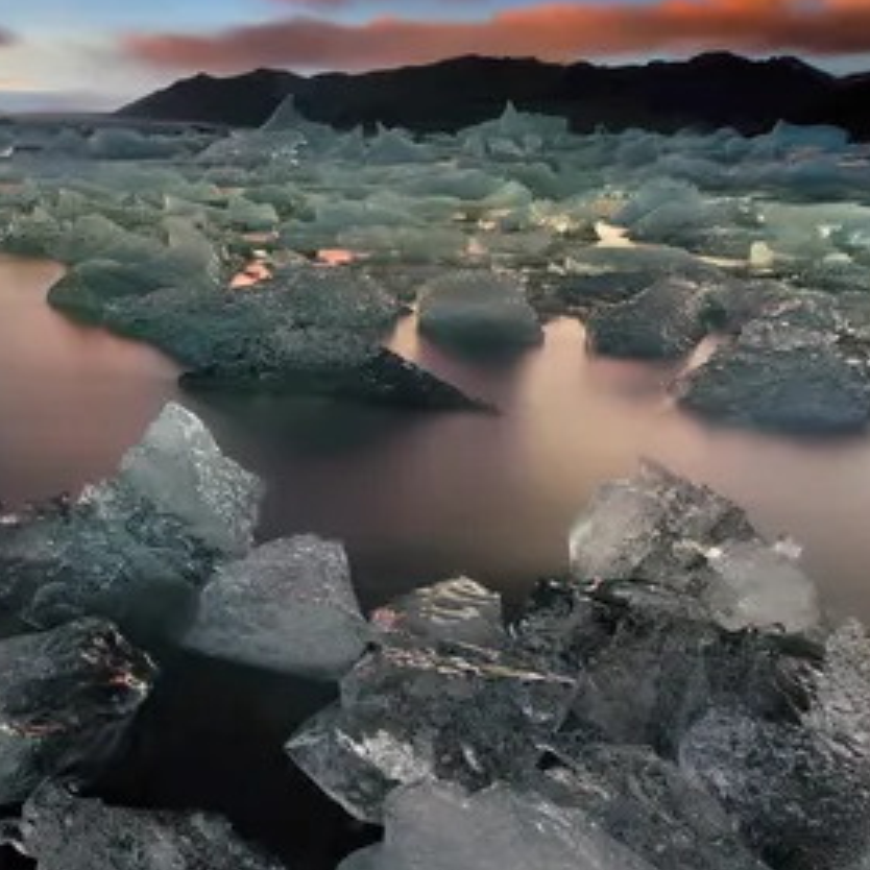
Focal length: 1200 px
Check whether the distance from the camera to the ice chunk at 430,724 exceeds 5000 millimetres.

No

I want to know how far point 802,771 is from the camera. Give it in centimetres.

176.2 centimetres

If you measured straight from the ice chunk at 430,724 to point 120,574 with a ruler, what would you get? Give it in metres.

0.837 metres

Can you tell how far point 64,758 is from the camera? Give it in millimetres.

1837 millimetres

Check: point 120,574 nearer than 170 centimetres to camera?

No

